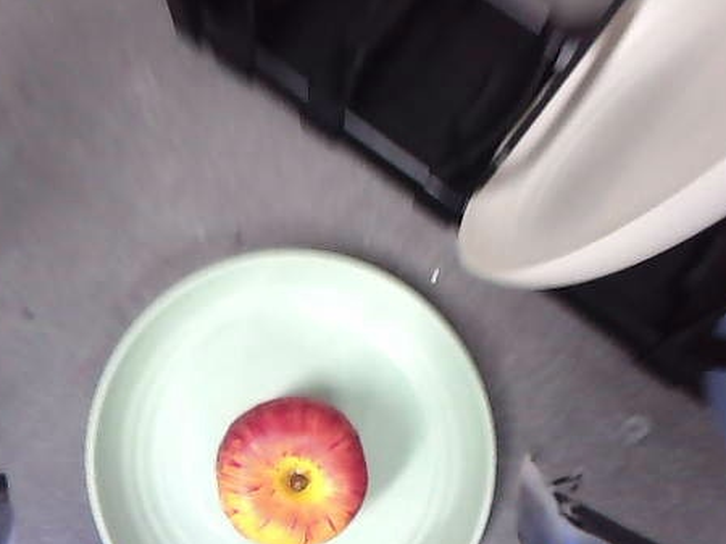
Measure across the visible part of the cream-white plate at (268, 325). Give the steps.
True size ≈ 19.9 cm
Edge pixels: (86, 458), (494, 458)
Size in pixels = 494 − 86 = 408 px
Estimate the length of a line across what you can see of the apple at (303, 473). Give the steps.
True size ≈ 6.5 cm
Edge pixels: (216, 473), (367, 473)
Size in pixels = 367 − 216 = 151 px
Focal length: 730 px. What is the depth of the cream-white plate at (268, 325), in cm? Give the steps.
Depth = focal length × true size ÷ size in pixels = 730 × 19.9 ÷ 408 = 35.6 cm
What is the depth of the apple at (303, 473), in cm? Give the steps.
Depth = focal length × true size ÷ size in pixels = 730 × 6.5 ÷ 151 = 31.4 cm
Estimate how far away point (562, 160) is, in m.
0.31
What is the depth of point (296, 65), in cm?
38.0
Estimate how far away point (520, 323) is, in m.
0.38
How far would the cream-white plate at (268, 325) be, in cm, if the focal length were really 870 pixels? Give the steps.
Depth = focal length × true size ÷ size in pixels = 870 × 19.9 ÷ 408 = 42.4 cm
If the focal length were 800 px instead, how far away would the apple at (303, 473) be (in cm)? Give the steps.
Depth = focal length × true size ÷ size in pixels = 800 × 6.5 ÷ 151 = 34.4 cm
